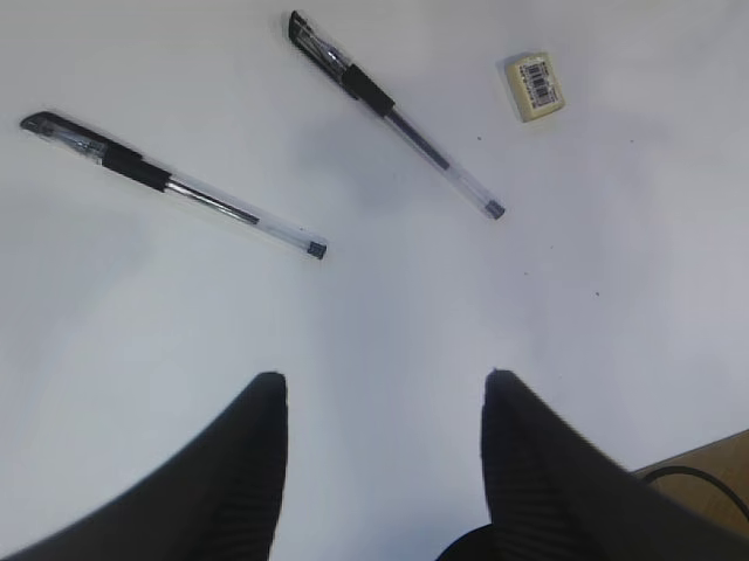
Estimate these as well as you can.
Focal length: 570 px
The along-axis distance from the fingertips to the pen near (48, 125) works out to 17.0 cm.
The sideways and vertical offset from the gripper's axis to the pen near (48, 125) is 15.4 cm left and 3.5 cm up.
